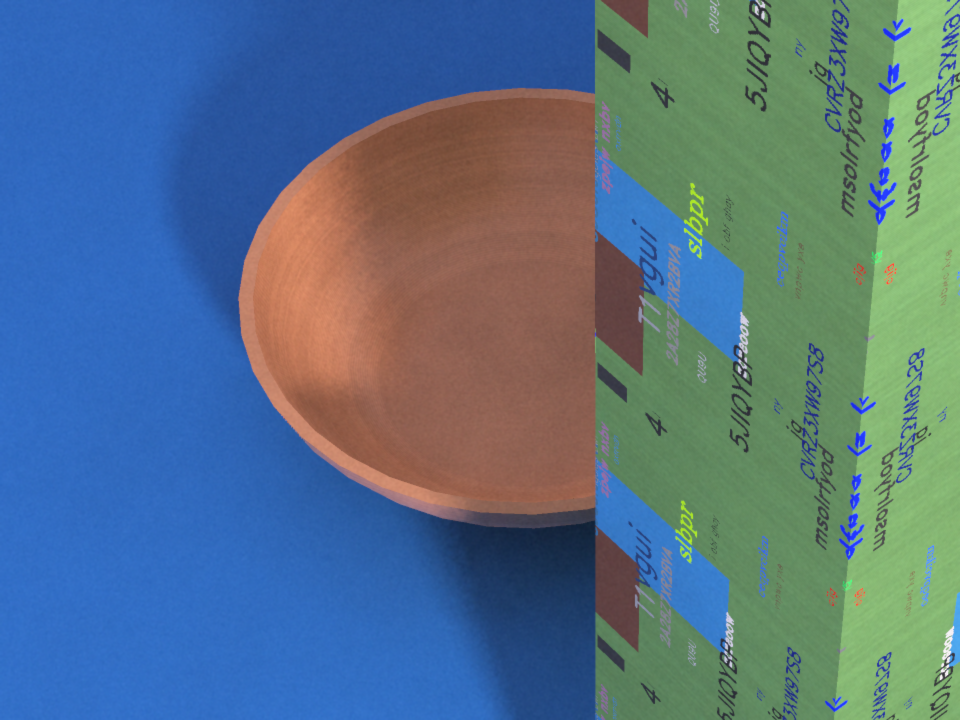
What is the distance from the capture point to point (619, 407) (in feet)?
1.67

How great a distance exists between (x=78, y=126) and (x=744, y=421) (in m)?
0.34

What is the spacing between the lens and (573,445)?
711mm

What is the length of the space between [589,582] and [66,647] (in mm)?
106

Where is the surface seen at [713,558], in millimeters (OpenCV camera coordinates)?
(35, 30, 509)

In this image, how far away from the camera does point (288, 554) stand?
699mm

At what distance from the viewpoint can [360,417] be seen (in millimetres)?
713

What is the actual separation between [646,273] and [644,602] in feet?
0.25

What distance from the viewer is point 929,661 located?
1.685 feet

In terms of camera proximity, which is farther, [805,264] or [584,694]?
[584,694]

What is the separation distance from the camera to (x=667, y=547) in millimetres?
520

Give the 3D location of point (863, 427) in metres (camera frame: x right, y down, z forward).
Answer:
(0.051, 0.009, 0.454)

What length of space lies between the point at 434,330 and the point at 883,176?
32.2 cm

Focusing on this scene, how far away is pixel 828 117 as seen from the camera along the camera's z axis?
420mm

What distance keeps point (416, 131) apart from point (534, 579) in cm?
10.9

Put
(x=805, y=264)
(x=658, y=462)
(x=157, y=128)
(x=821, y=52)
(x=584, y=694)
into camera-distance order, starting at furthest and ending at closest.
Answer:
1. (x=157, y=128)
2. (x=584, y=694)
3. (x=658, y=462)
4. (x=805, y=264)
5. (x=821, y=52)

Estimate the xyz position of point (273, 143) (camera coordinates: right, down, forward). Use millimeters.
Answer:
(-47, -49, 778)

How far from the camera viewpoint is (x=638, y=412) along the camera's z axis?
0.50m

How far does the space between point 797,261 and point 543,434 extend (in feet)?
0.89

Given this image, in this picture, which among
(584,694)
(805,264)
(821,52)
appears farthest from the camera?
(584,694)

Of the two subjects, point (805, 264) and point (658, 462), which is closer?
point (805, 264)

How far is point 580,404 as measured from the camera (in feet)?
2.36

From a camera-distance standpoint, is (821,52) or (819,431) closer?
(821,52)
